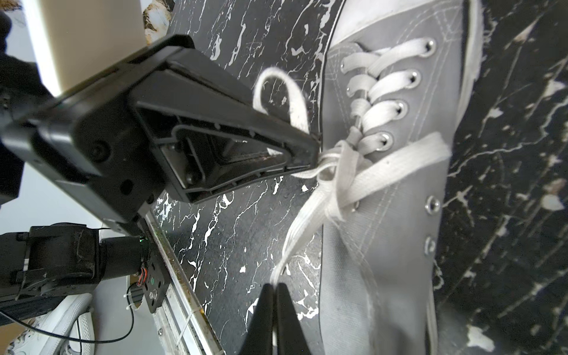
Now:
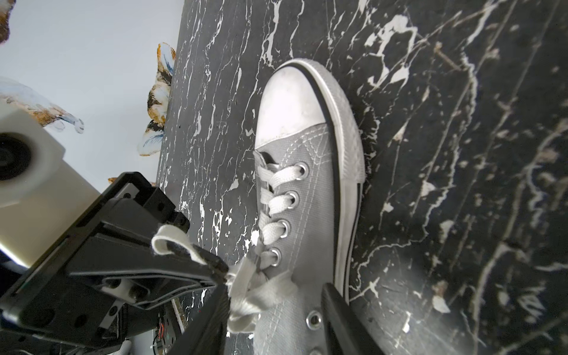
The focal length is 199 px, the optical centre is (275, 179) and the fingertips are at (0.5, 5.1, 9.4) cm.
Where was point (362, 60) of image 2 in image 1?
out of view
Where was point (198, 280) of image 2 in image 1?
[295, 152]
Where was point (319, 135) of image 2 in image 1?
[454, 8]
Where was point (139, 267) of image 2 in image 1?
[227, 119]
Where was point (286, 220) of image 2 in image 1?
[403, 100]
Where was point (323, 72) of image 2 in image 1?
out of view
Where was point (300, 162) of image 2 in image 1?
[428, 37]
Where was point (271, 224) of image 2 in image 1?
[380, 104]
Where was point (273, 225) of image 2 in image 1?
[385, 105]
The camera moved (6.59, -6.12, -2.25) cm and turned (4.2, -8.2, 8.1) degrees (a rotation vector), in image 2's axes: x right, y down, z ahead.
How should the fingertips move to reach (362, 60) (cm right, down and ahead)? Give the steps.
Same point in image 1: out of view, so can't triangulate
Depth ≈ 13.8 cm
Right of the camera ≈ 6.0 cm
Down from the camera ≈ -7.7 cm
From the fingertips = (right, down, depth) − fingertips = (6.0, -7.7, 13.8) − (0.5, 5.1, 9.4) = (5.5, -12.8, 4.4) cm
Is that point where the fingertips would close? no
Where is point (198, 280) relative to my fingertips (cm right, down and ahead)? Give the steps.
Same point in image 1: (295, 152)
Lens distortion: small
Corrected for the turn = (295, 152) rotated by (-4.2, 8.2, -8.1) degrees = (321, 162)
Parallax in x = 321 − 198 = 123 px
Pixels from centre = 321 − 275 = 46 px
Depth = (focal length × move right − pixels from centre × move ahead) / parallax = (199 × 6.59 − 46 × (-2.25)) / 123 = (1311.41 − (-103.5)) / 123 = 1414.91 / 123 = 11.5 cm
Right of the camera ≈ -4.4 cm
Down from the camera ≈ 5.4 cm
From the fingertips = (right, down, depth) − fingertips = (-4.4, 5.4, 11.5) − (0.5, 5.1, 9.4) = (-4.9, 0.3, 2.1) cm
Is that point where the fingertips would close? no
